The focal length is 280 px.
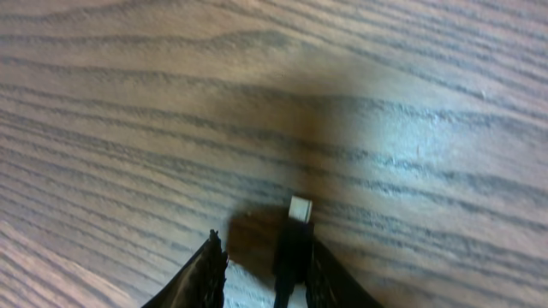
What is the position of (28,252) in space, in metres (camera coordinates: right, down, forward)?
(-0.108, 0.045, 0.122)

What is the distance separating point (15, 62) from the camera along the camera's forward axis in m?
0.122

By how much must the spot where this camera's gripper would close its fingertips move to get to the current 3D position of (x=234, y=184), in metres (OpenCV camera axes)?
(-0.014, -0.023, 0.008)

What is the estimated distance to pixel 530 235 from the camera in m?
0.084

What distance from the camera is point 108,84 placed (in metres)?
0.113

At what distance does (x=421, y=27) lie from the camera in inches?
3.51

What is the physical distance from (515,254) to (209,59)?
120 mm

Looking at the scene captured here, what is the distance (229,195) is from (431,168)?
0.228 ft

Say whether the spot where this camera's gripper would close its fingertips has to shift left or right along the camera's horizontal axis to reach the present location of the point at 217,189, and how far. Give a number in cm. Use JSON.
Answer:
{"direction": "left", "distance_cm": 2.0}

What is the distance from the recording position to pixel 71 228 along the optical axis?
11.8 cm

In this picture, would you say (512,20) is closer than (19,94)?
Yes

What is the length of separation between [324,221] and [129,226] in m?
0.077

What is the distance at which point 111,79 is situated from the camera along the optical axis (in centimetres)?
11.3

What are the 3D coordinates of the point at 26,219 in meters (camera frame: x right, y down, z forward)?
(-0.109, 0.030, 0.123)

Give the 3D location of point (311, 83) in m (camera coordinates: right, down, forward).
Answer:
(0.014, -0.024, 0.097)

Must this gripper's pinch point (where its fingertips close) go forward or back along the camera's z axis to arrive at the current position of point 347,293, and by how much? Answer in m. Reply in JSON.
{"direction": "back", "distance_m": 0.035}

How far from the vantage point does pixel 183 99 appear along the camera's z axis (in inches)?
4.19

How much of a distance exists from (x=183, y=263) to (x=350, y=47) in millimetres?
100

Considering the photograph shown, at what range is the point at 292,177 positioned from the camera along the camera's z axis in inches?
3.87

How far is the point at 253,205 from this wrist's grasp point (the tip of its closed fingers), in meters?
0.018

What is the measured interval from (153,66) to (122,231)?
68 millimetres

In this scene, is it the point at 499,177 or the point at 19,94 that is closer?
the point at 499,177

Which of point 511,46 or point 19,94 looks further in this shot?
point 19,94

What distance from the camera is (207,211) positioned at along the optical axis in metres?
0.105

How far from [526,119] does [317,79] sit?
0.065m
